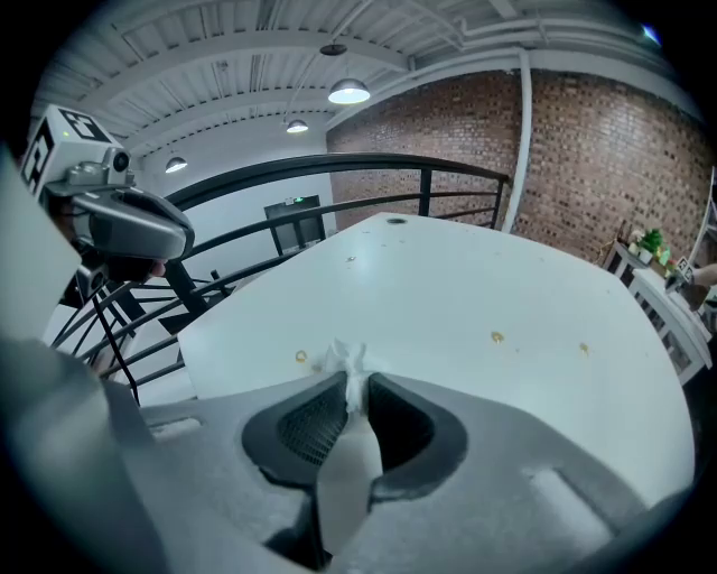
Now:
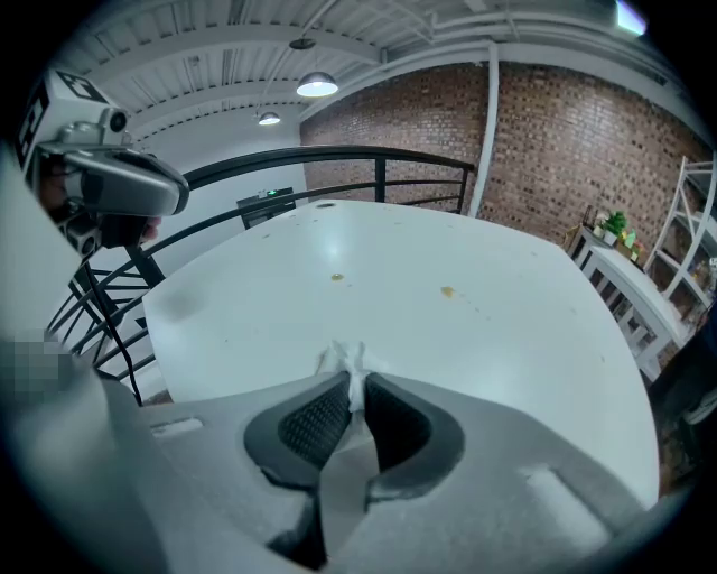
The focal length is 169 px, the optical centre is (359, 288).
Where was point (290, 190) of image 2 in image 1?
[317, 198]
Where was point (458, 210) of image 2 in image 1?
[493, 222]
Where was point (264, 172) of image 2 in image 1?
[290, 180]
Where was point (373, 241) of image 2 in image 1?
[495, 280]
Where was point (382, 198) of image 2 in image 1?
[421, 212]
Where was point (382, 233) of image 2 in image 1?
[495, 269]
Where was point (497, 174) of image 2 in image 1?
[533, 186]
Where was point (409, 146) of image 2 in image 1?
[440, 155]
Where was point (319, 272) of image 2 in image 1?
[474, 330]
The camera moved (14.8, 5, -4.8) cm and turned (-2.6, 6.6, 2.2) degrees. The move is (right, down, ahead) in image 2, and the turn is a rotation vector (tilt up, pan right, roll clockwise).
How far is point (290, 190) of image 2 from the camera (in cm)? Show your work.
Match in image 1: (317, 198)
Lens distortion: too large to triangulate
Estimated depth: about 521.0 cm
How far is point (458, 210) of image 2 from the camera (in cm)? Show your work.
Match in image 1: (493, 222)
Lens distortion: too large to triangulate
Estimated depth: about 187.3 cm
